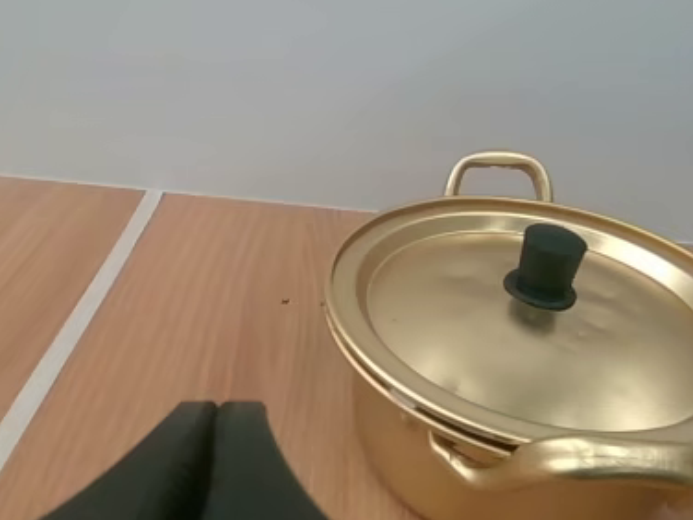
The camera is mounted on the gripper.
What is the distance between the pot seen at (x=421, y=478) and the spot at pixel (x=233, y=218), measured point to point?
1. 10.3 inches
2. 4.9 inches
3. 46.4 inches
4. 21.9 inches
1. 10.3 inches
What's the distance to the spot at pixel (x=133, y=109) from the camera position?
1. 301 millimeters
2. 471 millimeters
2. 471 millimeters
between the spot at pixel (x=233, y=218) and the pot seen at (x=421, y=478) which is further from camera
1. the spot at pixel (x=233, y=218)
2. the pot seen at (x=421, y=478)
1. the spot at pixel (x=233, y=218)
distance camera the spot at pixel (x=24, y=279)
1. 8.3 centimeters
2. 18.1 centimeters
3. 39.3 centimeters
3. 39.3 centimeters
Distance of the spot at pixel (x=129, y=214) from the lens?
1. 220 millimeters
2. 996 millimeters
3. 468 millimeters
3. 468 millimeters
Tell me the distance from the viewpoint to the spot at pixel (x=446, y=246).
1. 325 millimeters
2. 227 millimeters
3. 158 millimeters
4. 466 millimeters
1. 325 millimeters
